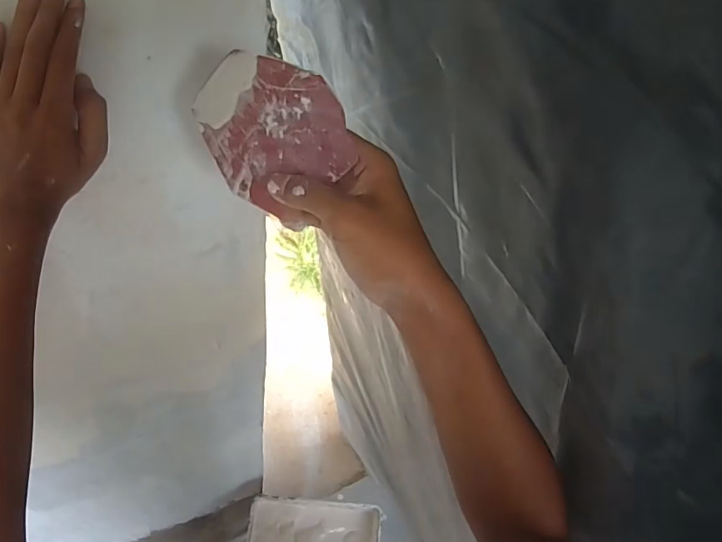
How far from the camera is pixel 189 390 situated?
2.031ft

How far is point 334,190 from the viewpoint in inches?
11.58

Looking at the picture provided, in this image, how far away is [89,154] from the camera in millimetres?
296

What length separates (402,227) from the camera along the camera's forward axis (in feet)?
0.974

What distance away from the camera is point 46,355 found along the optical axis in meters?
0.432

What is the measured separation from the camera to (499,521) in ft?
1.114

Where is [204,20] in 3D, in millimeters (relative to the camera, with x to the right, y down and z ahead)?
(-100, -182, 322)

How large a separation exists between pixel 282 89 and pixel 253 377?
0.489 m

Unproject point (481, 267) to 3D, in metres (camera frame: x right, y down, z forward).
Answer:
(0.094, -0.004, 0.392)

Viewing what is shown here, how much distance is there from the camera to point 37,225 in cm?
29.1

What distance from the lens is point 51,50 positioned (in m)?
0.246

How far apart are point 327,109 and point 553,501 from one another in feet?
1.012

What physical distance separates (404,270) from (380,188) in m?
0.050

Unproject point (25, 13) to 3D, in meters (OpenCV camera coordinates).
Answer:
(-0.189, -0.167, 0.234)

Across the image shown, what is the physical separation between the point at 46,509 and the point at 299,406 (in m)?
1.125

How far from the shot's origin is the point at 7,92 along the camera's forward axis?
0.808 feet

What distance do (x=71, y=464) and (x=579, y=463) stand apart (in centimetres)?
63.9
